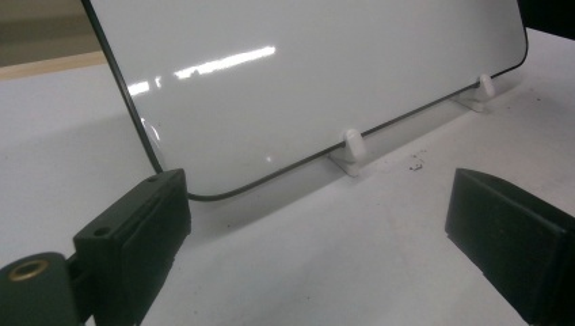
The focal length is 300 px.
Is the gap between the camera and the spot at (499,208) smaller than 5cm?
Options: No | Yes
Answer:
No
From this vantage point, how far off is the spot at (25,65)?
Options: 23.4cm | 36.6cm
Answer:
36.6cm
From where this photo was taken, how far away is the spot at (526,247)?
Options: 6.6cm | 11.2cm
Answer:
6.6cm
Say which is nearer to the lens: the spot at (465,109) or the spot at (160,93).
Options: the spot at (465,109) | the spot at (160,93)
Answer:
the spot at (160,93)
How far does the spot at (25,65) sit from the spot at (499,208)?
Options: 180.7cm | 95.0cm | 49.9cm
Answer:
49.9cm
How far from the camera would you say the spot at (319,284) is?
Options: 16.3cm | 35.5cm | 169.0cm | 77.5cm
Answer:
16.3cm
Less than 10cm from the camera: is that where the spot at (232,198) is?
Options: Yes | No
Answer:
No
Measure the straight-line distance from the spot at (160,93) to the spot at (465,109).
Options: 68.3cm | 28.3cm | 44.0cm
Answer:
28.3cm
